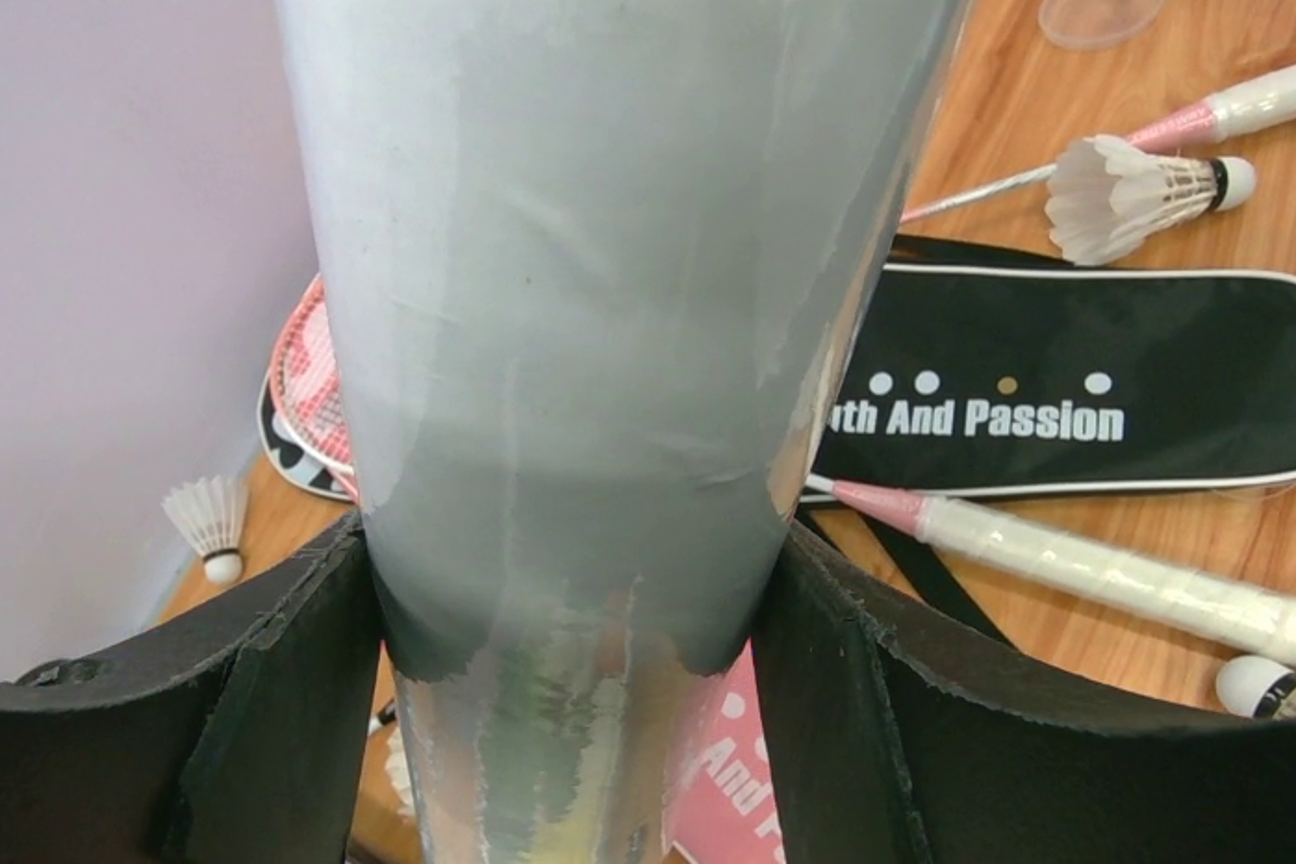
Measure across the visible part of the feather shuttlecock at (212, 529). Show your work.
Actual size ≈ 4.8 cm
Opposite edges: (190, 543), (246, 508)
Apparent size = √((246 - 190)² + (543 - 508)²) = 66 px
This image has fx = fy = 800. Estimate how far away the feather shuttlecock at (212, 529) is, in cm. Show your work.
Depth = focal length · actual size / apparent size = 800 · 4.8 / 66 = 58.2 cm
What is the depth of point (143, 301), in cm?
59.9
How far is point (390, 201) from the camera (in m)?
0.069
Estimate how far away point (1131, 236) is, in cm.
39.9
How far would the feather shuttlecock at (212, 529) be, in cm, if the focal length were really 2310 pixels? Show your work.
Depth = focal length · actual size / apparent size = 2310 · 4.8 / 66 = 168.0 cm
